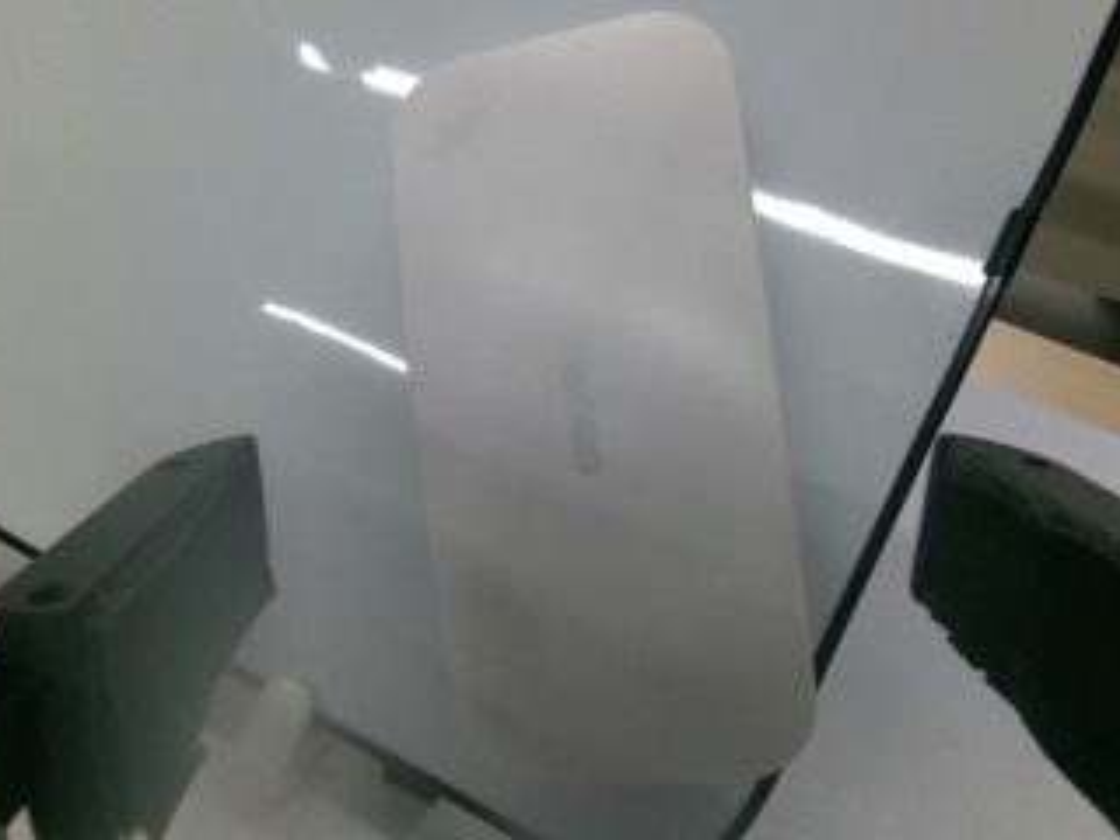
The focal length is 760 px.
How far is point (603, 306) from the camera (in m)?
0.137
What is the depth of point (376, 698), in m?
0.165
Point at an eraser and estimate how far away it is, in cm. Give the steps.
Position in the image: (596, 390)
Edge pixels: (417, 458), (778, 411)
Size in pixels = √((778 - 417)² + (458 - 411)²) = 364 px
Real size ≈ 6.6 cm
Depth = focal length · real size / size in pixels = 760 · 6.6 / 364 = 13.8 cm
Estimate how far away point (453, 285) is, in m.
0.144
